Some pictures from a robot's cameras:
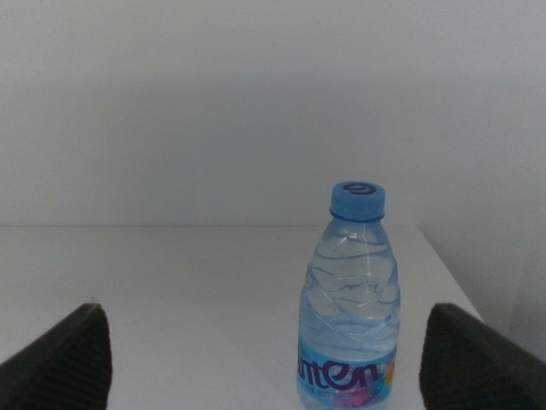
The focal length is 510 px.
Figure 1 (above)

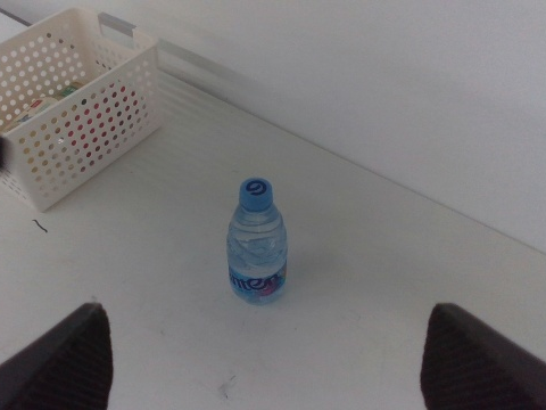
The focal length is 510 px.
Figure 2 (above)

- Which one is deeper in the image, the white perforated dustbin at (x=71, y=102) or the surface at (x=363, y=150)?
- the surface at (x=363, y=150)
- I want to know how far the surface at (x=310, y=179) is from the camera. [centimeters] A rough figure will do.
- approx. 73 centimeters
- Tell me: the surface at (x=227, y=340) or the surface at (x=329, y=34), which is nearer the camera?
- the surface at (x=227, y=340)
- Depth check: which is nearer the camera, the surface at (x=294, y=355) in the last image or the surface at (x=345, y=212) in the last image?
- the surface at (x=294, y=355) in the last image
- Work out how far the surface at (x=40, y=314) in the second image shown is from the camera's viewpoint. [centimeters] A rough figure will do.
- approx. 56 centimeters
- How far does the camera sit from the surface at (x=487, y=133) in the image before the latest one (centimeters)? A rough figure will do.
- approx. 61 centimeters
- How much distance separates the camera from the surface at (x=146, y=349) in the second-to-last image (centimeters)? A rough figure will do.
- approx. 42 centimeters
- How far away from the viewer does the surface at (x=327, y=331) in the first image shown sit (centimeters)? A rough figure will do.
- approx. 32 centimeters
